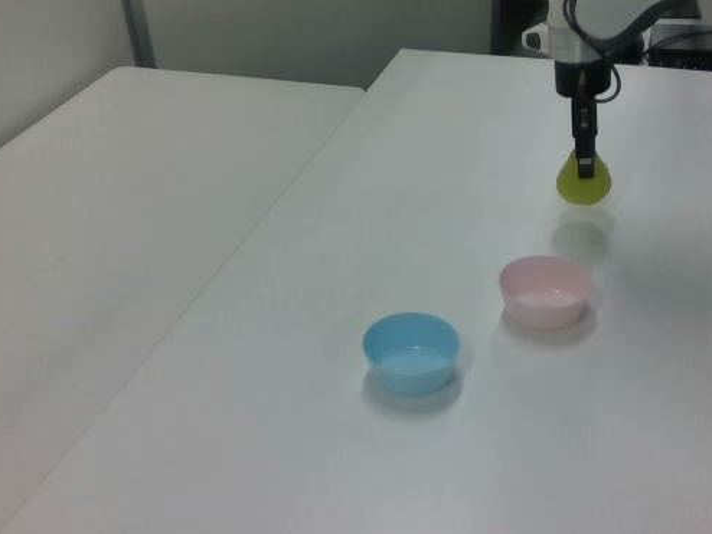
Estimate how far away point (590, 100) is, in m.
1.195
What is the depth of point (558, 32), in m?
1.152
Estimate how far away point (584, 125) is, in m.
1.189
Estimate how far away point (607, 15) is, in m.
1.004
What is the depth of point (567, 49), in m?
1.157
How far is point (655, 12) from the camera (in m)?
0.986
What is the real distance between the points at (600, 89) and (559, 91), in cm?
5.4
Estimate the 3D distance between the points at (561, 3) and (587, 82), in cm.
11.4
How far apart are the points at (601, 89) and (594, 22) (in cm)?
18.8
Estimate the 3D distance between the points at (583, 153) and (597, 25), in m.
0.241
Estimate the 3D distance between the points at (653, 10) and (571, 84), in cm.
21.1
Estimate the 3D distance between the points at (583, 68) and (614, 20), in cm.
19.9
